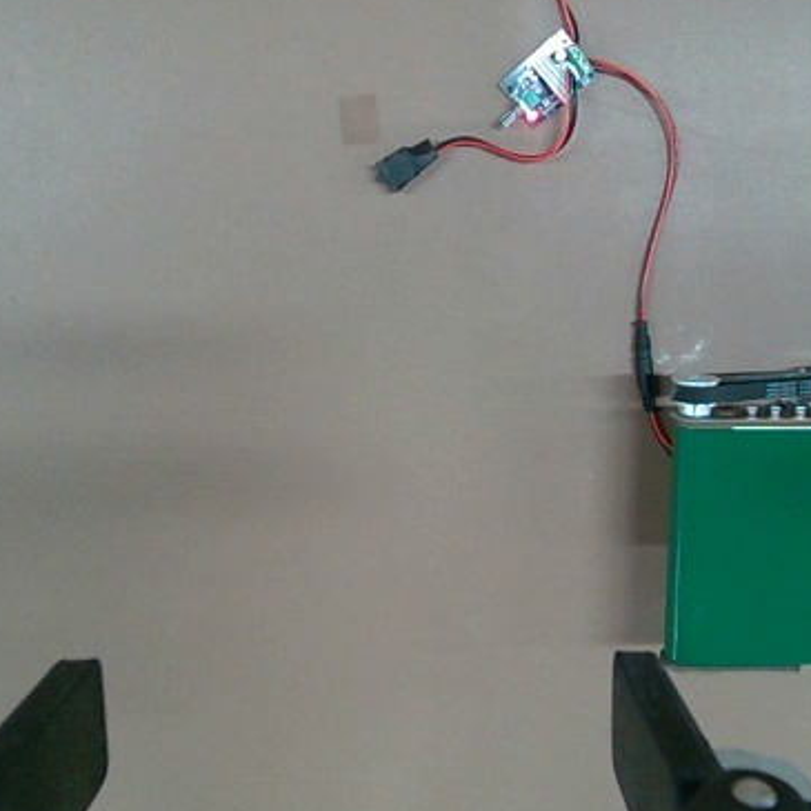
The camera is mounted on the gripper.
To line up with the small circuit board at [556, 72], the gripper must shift right.
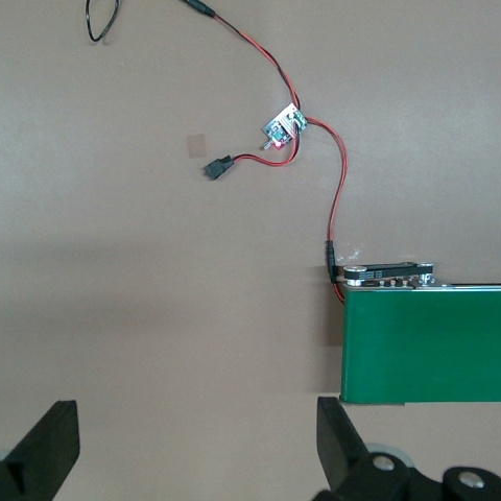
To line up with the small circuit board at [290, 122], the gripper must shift right.
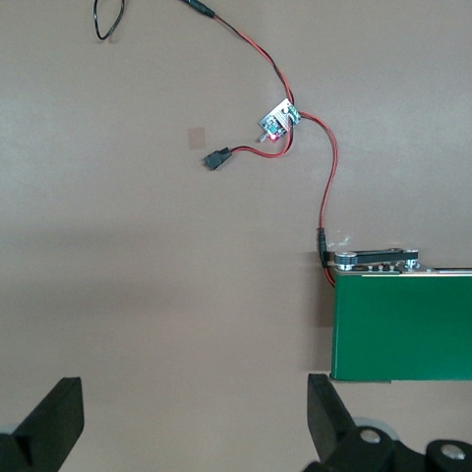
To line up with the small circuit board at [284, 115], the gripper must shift right.
